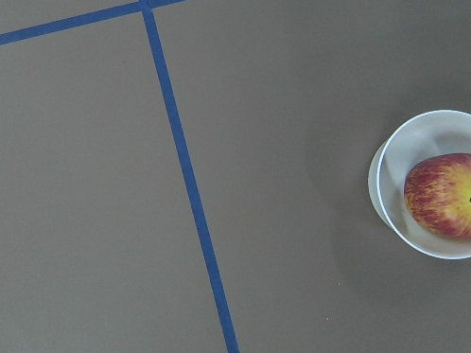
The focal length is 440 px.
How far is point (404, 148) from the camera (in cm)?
39.6
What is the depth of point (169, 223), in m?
0.392
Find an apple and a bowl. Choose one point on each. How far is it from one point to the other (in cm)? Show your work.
Apple: pixel (446, 186), depth ~ 33.5 cm
Bowl: pixel (433, 133), depth ~ 39.4 cm
Difference across the image ~ 4.8 cm
Depth difference = 39.4 - 33.5 = 5.9 cm
Total distance = sqrt(difference across the image**2 + depth difference**2) = sqrt(4.8**2 + 5.9**2) = 7.6 cm
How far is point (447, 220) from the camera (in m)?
0.333
